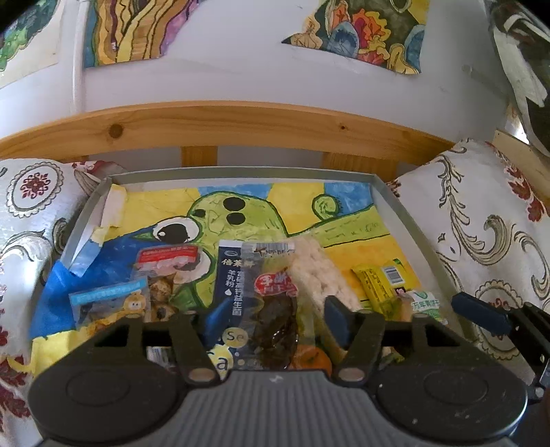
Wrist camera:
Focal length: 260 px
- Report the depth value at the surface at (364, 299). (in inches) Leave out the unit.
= 8.4
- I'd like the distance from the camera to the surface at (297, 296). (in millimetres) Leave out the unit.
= 174
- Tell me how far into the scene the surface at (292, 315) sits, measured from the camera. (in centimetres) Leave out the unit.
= 16.0
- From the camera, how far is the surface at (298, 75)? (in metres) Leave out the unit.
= 0.312
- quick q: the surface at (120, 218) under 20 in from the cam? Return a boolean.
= True
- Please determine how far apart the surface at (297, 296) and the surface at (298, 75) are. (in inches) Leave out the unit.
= 12.1
